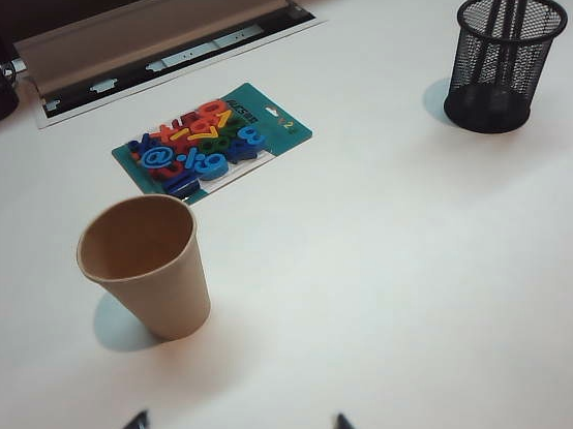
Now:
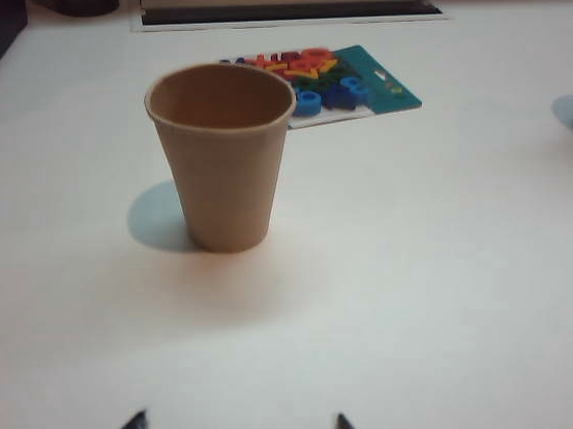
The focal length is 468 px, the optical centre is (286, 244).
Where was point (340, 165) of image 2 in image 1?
[257, 220]
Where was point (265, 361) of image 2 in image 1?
[235, 423]
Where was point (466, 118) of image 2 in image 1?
[353, 136]
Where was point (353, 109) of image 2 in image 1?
[255, 157]
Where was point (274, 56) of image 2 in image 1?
[175, 122]
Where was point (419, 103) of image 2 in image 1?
[310, 133]
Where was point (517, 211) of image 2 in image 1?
[405, 221]
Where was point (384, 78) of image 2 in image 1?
[275, 113]
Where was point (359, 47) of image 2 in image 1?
[247, 84]
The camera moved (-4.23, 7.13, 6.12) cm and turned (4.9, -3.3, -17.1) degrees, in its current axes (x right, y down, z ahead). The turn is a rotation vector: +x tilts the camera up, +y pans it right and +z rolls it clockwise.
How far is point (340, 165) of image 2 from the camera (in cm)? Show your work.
Match in image 1: (257, 220)
Lens distortion: small
With the camera's turn undone = (257, 220) rotated by (-4.9, 3.3, 17.1) degrees = (286, 256)
Disparity in y = 256 - 165 = 91 px
Pixels from centre = 256 - 244 = 12 px
Depth = (focal length × move down - pixels from centre × move ahead) / disparity = (468 × 7.13 - 12 × 6.12) / 91 = (3336.84 - 73.44) / 91 = 3263.4 / 91 = 35.9 cm
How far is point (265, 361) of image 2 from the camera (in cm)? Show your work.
Match in image 1: (235, 423)
Lens distortion: small
With the camera's turn undone = (235, 423) rotated by (-4.9, 3.3, 17.1) degrees = (203, 448)
Disparity in y = 448 - 361 = 87 px
Pixels from centre = 448 - 244 = 204 px
Depth = (focal length × move down - pixels from centre × move ahead) / disparity = (468 × 7.13 - 204 × 6.12) / 87 = (3336.84 - 1248.48) / 87 = 2088.36 / 87 = 24.0 cm
